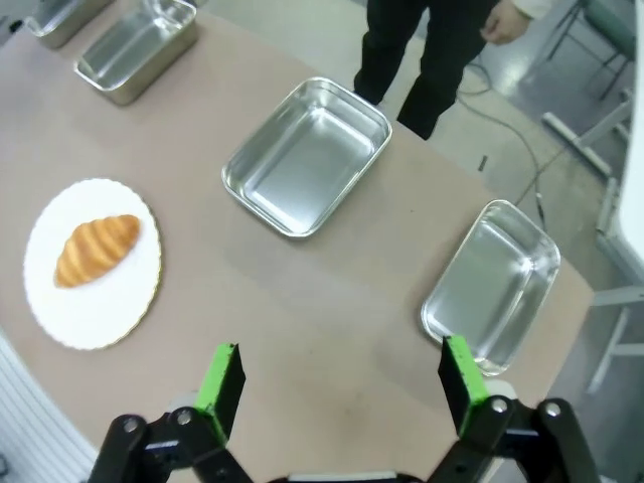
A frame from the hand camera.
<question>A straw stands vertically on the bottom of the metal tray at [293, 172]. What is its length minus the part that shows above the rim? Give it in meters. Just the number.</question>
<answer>0.050</answer>
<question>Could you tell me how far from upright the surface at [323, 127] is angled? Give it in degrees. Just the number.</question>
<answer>87</answer>
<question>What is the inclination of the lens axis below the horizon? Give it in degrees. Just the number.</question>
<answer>77</answer>
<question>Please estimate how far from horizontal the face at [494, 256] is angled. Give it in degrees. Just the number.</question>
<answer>2</answer>
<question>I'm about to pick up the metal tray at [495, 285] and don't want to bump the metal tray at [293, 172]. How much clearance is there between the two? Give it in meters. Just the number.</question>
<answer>0.142</answer>
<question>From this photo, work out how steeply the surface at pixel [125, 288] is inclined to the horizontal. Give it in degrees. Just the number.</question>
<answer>10</answer>
